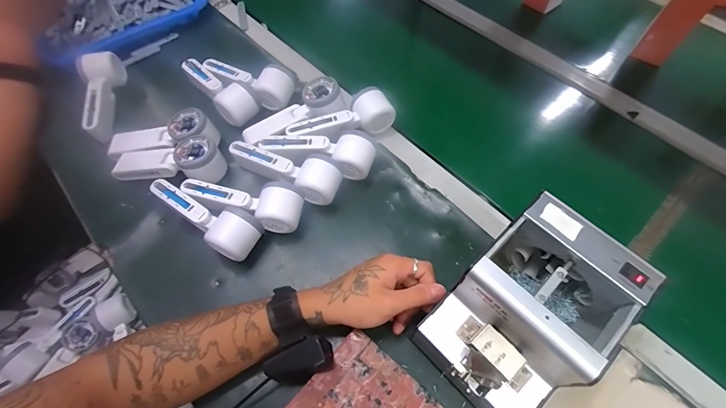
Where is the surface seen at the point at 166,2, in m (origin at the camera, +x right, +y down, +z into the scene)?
(-0.387, -0.397, 0.696)

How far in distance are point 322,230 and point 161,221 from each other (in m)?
0.23

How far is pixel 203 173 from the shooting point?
49.4 cm

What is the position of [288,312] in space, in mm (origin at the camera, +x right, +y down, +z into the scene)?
(-80, 116, 379)

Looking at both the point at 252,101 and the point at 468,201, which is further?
the point at 252,101

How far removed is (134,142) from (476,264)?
51.9 centimetres

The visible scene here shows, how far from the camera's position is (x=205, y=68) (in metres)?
0.58

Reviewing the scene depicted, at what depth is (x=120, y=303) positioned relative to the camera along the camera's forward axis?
0.65 m

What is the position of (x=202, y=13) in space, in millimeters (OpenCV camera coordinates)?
(-317, -375, 695)

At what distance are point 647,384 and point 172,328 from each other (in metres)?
0.52

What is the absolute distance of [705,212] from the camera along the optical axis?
0.77m

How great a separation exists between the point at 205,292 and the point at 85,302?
1.309 ft

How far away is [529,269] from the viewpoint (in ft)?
1.35

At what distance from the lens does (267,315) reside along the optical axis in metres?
0.38

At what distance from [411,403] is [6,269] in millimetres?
713

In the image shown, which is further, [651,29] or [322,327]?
[651,29]

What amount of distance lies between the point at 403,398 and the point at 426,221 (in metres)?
0.23

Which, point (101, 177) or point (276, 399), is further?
point (101, 177)

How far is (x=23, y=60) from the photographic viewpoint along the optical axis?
646 mm

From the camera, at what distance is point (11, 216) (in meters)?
0.54

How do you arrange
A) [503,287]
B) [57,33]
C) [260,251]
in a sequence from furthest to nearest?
1. [57,33]
2. [260,251]
3. [503,287]

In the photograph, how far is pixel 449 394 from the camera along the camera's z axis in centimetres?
39.4

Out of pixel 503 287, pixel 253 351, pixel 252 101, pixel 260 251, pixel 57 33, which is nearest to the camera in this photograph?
pixel 503 287
